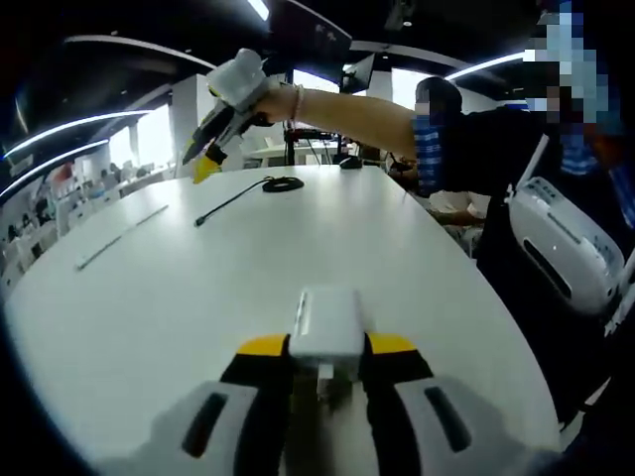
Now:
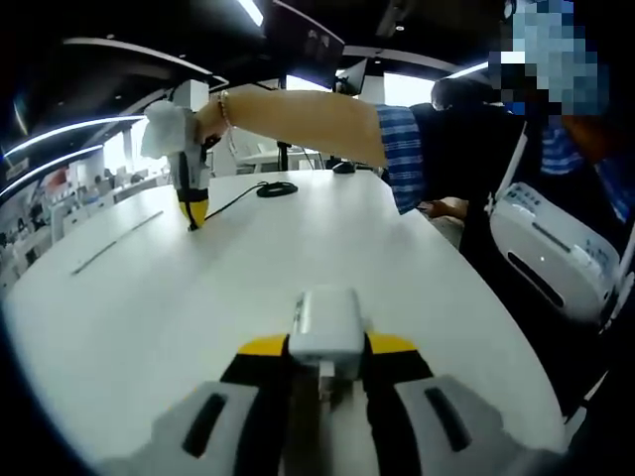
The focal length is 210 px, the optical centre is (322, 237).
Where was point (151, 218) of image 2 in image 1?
[156, 213]
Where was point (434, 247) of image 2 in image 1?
[439, 246]
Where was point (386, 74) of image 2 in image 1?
[394, 70]
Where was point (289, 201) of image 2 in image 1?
[295, 197]
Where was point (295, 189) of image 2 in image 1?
[301, 185]
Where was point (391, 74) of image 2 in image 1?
[399, 70]
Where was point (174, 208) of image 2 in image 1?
[179, 202]
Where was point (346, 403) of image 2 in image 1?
[346, 403]
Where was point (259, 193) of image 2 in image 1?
[265, 188]
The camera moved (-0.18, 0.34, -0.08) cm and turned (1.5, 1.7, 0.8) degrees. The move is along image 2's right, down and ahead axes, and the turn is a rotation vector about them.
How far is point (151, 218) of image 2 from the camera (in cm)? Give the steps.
In image 1: (156, 213)
Lens distortion: too large to triangulate
Estimated depth ≈ 37.8 cm
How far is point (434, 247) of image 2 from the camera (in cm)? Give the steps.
In image 1: (439, 246)
Lens distortion: too large to triangulate
Estimated depth ≈ 22.6 cm
